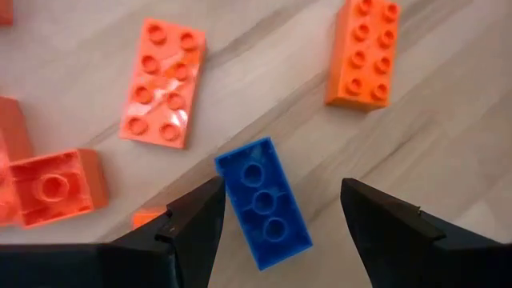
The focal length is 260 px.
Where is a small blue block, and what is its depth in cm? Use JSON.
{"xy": [250, 168], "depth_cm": 14.0}
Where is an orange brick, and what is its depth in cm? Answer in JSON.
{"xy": [155, 122], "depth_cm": 13.5}
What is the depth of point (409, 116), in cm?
18.0
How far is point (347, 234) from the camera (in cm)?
17.1
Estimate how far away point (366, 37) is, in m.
0.150
